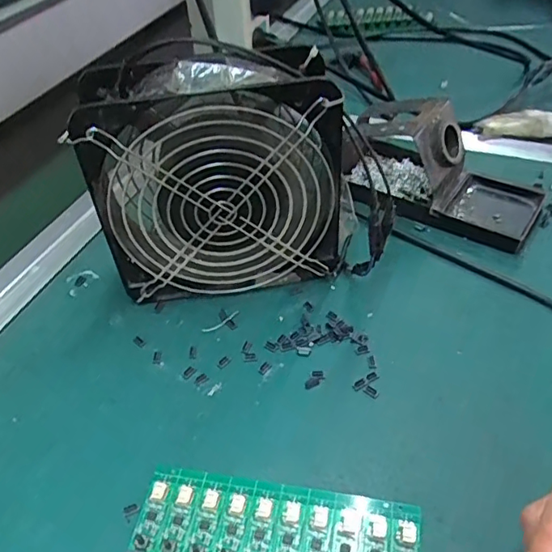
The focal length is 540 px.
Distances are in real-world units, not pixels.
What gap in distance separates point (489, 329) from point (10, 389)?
30.9cm

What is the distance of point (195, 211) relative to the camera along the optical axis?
330mm

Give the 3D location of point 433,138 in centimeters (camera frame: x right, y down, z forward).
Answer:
(11.8, -10.3, 40.1)

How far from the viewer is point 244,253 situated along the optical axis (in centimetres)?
35.8

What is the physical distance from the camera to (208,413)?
1.041 ft

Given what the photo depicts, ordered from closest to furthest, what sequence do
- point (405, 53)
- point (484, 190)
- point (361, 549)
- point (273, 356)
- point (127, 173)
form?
1. point (361, 549)
2. point (127, 173)
3. point (273, 356)
4. point (484, 190)
5. point (405, 53)

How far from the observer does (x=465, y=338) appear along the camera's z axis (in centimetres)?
34.9

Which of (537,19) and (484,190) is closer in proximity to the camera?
(484,190)

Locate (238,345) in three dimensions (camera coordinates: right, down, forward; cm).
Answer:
(-2.5, 4.5, 35.0)

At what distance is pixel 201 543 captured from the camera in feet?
0.86

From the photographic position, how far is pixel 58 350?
35.8 cm

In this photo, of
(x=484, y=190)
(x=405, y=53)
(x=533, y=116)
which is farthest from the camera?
(x=405, y=53)

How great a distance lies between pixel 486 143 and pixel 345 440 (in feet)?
1.11

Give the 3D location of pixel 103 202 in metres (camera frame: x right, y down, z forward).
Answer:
(-0.103, -0.044, 0.321)

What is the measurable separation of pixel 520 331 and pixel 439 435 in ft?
0.32

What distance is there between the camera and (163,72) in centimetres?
31.3

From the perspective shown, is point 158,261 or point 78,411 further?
point 158,261

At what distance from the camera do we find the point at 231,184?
12.70 inches

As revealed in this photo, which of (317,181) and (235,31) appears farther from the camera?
(235,31)

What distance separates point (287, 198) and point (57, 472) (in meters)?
0.20

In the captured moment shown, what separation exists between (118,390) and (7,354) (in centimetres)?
8.8

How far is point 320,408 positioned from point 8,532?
17.5 centimetres

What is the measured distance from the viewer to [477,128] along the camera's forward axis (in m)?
0.51
